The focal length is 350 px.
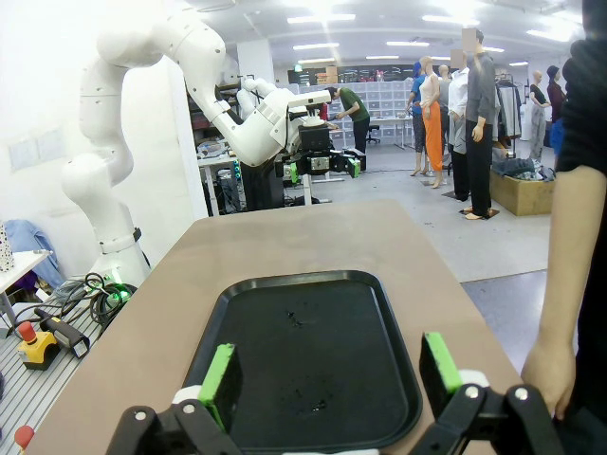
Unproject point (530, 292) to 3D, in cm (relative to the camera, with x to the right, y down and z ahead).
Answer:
(152.4, 35.2, 189.0)

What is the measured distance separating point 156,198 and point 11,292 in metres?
1.51

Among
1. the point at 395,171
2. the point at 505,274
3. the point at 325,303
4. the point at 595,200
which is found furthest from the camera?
the point at 395,171

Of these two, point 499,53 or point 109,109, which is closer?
point 109,109

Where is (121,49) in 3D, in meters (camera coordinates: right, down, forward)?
(-0.372, -0.400, 0.590)

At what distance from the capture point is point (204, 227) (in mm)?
935

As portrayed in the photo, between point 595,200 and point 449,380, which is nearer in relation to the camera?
point 449,380

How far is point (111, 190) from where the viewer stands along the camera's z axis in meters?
0.76

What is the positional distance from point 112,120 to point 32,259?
0.62 m

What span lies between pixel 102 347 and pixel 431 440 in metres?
0.52

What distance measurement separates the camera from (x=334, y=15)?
4645 millimetres

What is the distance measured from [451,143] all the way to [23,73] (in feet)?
13.49

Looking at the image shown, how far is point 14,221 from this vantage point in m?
1.92

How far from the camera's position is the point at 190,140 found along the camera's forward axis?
1.91 meters

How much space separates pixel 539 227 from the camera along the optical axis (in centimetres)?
269.5

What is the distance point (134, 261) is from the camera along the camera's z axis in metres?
0.85

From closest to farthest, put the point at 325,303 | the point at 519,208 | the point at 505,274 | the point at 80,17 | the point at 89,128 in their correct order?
the point at 325,303 → the point at 89,128 → the point at 80,17 → the point at 505,274 → the point at 519,208

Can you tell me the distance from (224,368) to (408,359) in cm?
28.8

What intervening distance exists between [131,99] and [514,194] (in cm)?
341.6

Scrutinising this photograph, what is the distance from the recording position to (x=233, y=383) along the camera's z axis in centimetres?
12.8

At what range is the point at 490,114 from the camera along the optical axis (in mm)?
2628

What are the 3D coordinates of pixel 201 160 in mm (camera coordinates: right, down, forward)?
(-855, -693, 2949)

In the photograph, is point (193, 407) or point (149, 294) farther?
point (149, 294)
